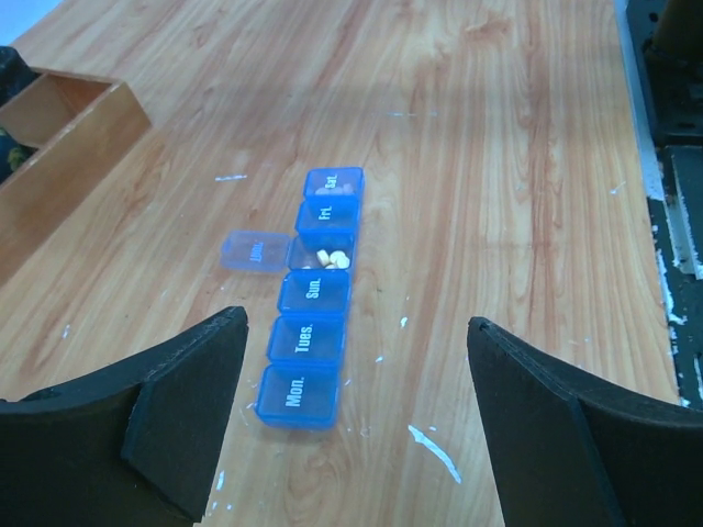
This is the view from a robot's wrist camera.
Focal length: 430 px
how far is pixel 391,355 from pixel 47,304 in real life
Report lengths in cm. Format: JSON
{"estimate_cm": 23.7}
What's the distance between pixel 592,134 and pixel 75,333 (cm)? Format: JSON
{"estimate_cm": 38.0}
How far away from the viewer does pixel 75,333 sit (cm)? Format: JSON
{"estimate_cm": 27.3}
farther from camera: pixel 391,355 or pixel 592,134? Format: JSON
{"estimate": "pixel 592,134"}
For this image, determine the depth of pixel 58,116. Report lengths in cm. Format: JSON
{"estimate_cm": 39.5}
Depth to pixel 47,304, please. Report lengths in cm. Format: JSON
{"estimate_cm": 28.9}
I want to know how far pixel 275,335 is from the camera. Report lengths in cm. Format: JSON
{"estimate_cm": 22.7}
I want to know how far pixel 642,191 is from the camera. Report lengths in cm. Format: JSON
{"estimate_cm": 27.3}
